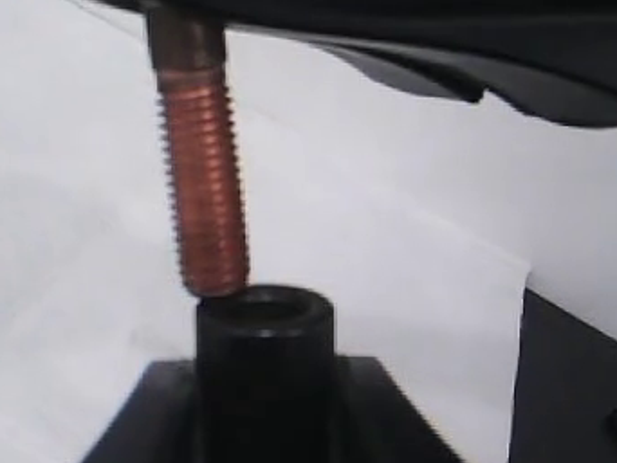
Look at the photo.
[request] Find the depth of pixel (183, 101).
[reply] Maybe 11.2 centimetres.
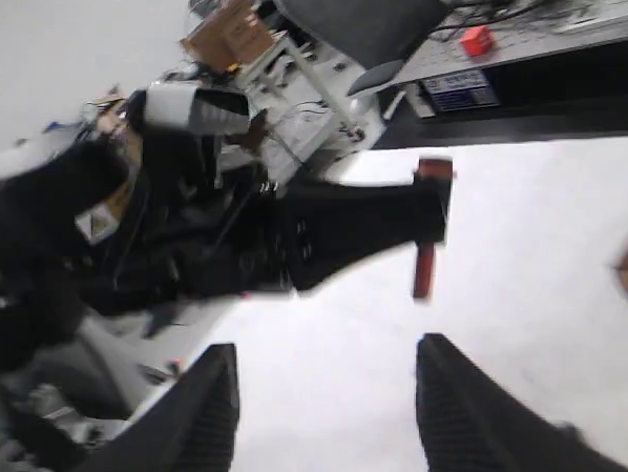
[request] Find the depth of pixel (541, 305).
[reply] Maybe 45.2 centimetres.
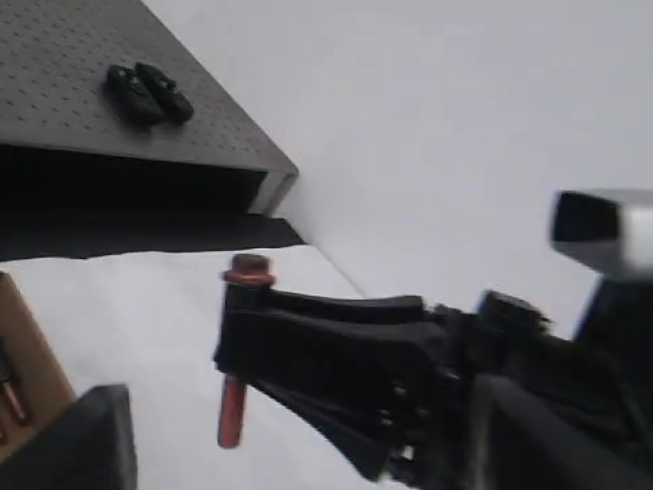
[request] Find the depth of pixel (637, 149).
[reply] Maybe 65.9 centimetres.
